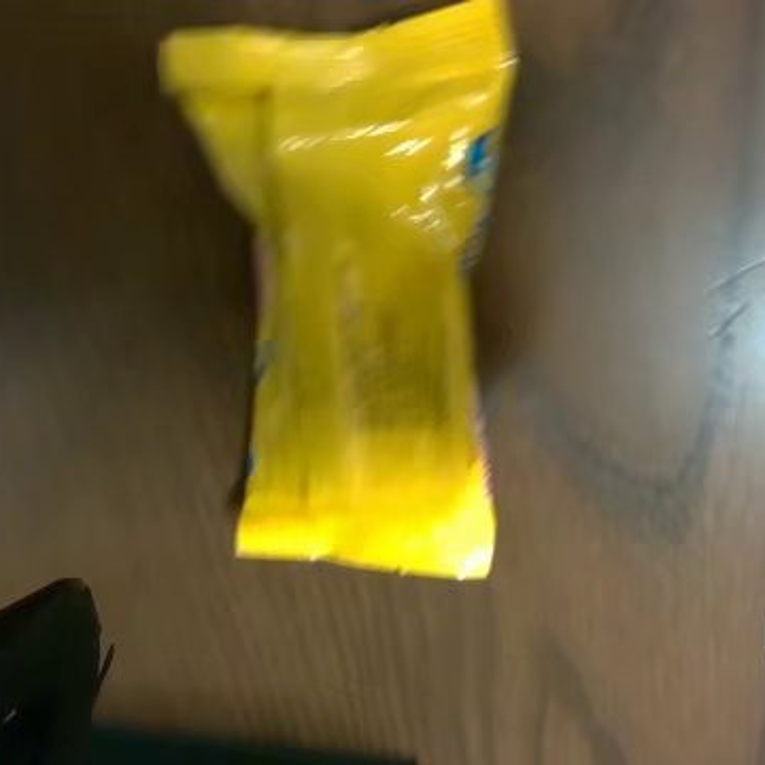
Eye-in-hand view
Operator: Say the move that gets the fingers lined up with the yellow packet located at (343, 120).
Robot: left 0.6 inches, up 2.4 inches
Operator: Is the yellow packet located at (343, 120) beyond where the jaws end up after a 1 inch advance along their pointing direction? Yes or no?
Robot: yes
